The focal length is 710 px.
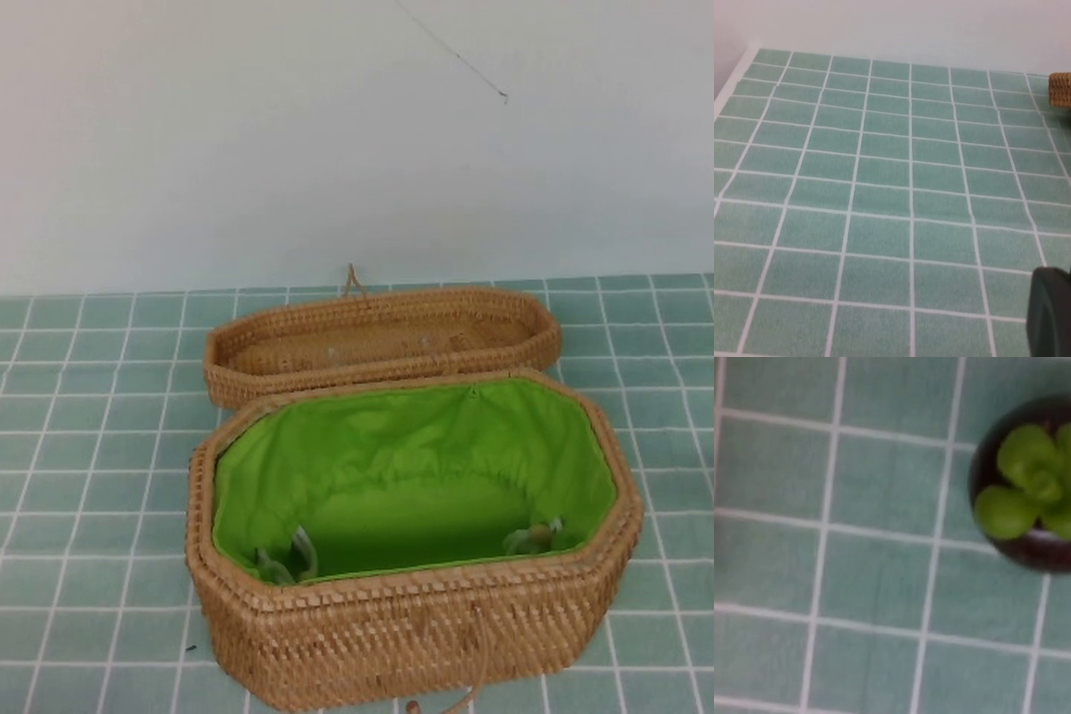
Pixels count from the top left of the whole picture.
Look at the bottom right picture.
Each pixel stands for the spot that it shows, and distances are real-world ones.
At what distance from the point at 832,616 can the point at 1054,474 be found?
0.122 m

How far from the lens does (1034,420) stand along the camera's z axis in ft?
0.823

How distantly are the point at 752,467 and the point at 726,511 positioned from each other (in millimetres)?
22

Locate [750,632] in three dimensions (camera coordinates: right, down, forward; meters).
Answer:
(-0.061, 0.042, 0.315)

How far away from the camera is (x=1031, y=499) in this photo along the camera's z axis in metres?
0.242

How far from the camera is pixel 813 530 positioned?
1.014ft

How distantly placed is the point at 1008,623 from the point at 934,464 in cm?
7.6

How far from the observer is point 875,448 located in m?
0.304

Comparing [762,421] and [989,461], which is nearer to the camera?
[989,461]

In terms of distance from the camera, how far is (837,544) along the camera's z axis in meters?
0.309

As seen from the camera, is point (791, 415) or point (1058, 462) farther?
point (791, 415)

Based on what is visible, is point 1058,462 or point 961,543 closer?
point 1058,462

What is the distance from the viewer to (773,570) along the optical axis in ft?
1.023

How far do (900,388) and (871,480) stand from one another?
40mm

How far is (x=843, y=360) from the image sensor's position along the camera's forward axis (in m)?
0.303

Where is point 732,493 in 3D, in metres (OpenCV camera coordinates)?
(-0.067, -0.017, 0.310)

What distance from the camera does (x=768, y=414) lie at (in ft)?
1.007
